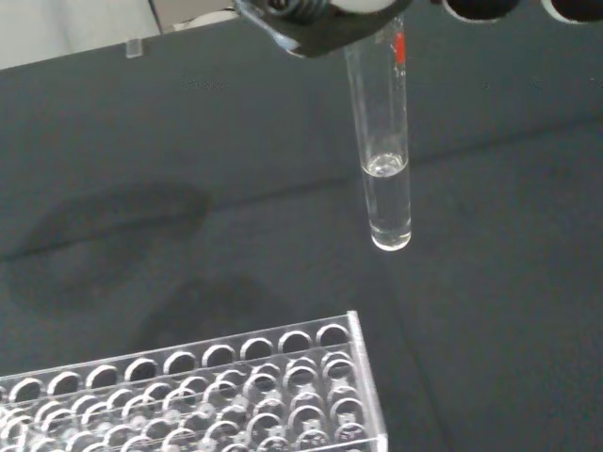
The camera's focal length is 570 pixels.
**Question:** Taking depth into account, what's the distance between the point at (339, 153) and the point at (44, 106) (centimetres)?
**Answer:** around 36 cm

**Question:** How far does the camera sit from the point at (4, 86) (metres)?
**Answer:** around 0.72 m

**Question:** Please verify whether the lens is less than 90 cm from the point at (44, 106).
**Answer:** yes

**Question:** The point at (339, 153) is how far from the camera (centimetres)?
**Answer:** around 58 cm

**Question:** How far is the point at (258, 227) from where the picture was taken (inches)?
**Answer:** around 21 in

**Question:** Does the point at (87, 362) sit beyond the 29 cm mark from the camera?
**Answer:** yes

